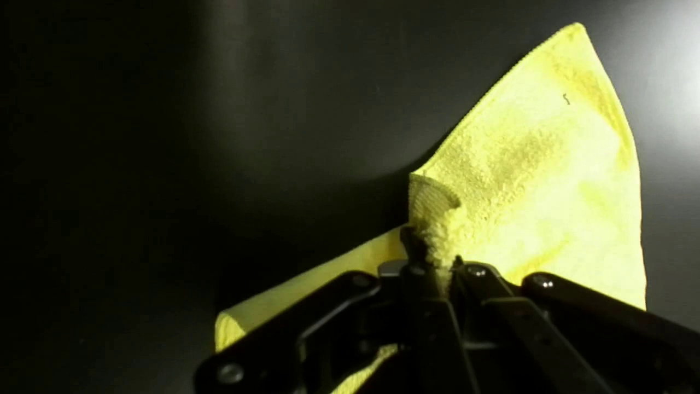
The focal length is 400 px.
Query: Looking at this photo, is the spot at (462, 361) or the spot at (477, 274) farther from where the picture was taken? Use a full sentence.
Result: As for the spot at (462, 361) and the spot at (477, 274), the farther away is the spot at (477, 274).
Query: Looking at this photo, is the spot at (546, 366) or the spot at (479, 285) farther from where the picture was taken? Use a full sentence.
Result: As for the spot at (546, 366) and the spot at (479, 285), the farther away is the spot at (479, 285).
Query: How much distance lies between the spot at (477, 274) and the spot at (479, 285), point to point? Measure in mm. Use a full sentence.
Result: The 3D distance between the spot at (477, 274) and the spot at (479, 285) comes to 7 millimetres.
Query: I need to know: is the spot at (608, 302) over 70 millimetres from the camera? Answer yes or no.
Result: Yes.
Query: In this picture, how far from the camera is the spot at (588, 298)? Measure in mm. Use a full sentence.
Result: From the viewpoint of this photo, the spot at (588, 298) is 112 millimetres away.
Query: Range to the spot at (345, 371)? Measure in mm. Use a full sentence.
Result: The distance from the camera to the spot at (345, 371) is 116 millimetres.
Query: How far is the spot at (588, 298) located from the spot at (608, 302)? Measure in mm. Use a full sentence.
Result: distance from the spot at (588, 298) to the spot at (608, 302) is roughly 5 millimetres
